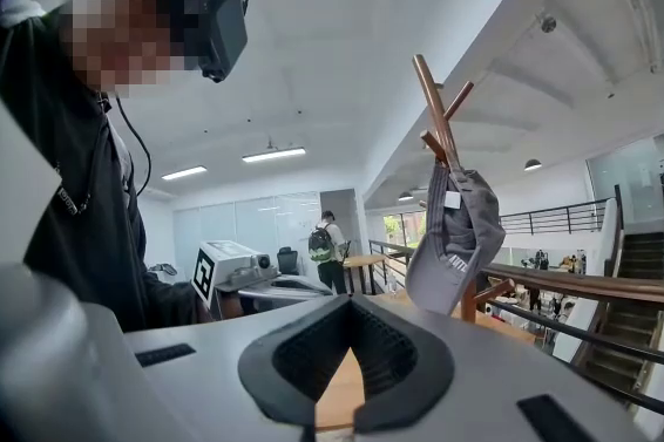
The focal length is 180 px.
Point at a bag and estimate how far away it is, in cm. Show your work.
Location: (319, 242)
Opposite edges: (315, 228), (324, 261)
Apparent size = sqrt((324 - 315)^2 + (261 - 228)^2) = 34 px
Physical size ≈ 52.2 cm
Distance = focal length * physical size / apparent size = 180 * 52.2 / 34 = 276.4 cm
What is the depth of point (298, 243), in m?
3.883
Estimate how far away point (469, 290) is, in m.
0.356
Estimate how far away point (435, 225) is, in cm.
32.8
